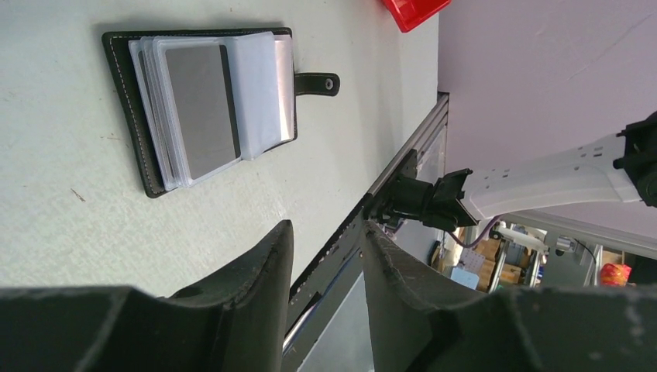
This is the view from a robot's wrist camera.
the spot at pixel (552, 113) z distance from camera ... 66.4 centimetres
the spot at pixel (227, 74) z-depth ... 24.6 centimetres
distance from the spot at pixel (323, 287) to the spot at pixel (227, 74) ... 32.8 centimetres
larger camera distance the spot at pixel (33, 95) or the spot at pixel (323, 318) ... the spot at pixel (323, 318)
the spot at pixel (246, 211) z distance from camera ... 31.5 centimetres
